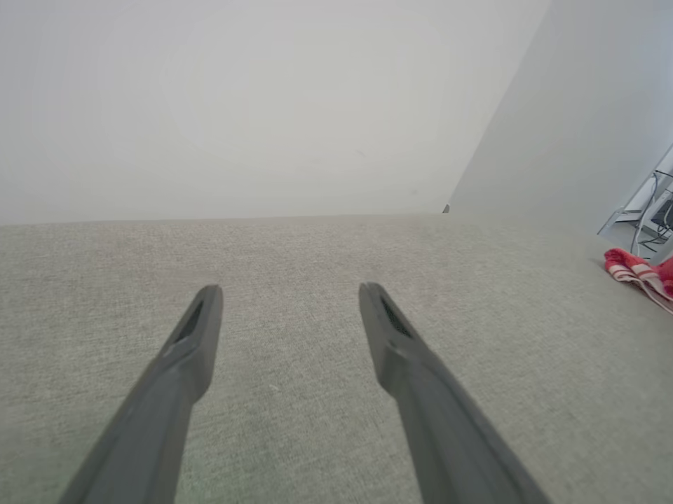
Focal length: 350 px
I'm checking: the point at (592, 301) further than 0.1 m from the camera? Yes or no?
yes
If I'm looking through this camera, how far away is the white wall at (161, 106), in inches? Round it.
13 in
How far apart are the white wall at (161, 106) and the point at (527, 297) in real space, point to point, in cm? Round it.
39 cm
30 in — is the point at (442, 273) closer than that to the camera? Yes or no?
yes
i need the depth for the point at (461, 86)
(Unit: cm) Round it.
56 cm
